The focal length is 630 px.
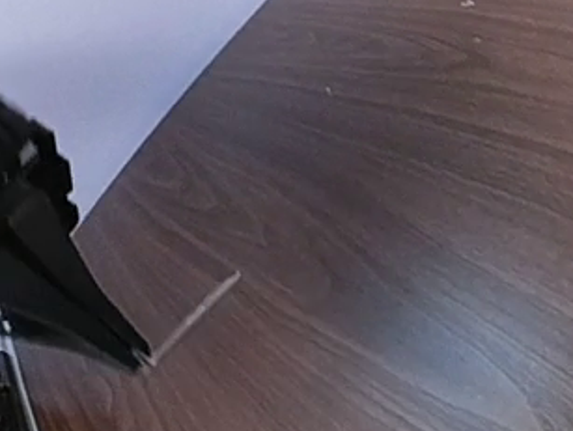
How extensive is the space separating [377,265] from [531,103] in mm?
142

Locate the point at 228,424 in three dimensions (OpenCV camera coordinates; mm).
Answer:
(-38, 131, 386)

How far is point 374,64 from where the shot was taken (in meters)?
0.521

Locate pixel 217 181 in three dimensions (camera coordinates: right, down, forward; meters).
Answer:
(-0.063, -0.030, 0.573)

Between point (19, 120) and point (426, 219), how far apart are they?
0.239 meters

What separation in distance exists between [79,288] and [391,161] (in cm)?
25.5

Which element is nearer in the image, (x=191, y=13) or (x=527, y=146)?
(x=527, y=146)

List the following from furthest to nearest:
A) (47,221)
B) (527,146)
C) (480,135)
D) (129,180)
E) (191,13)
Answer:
1. (191,13)
2. (129,180)
3. (480,135)
4. (527,146)
5. (47,221)

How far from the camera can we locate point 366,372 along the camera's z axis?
1.117 feet

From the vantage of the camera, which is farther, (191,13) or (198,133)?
(191,13)

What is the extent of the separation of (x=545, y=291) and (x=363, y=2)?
40.3 centimetres

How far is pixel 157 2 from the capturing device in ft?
2.517

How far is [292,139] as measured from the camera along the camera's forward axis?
0.534m

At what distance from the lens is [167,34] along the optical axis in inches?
30.86

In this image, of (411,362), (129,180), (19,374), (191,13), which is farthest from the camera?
(191,13)

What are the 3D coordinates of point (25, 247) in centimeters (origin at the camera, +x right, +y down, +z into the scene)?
(-10.4, 1.1, 23.8)

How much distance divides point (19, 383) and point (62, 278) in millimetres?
463

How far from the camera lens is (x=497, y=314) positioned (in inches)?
12.04

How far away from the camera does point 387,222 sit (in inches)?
15.70

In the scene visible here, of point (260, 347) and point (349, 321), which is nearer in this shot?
point (349, 321)

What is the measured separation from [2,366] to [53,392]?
0.134 meters

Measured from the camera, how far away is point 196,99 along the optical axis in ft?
2.376

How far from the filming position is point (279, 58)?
645 mm
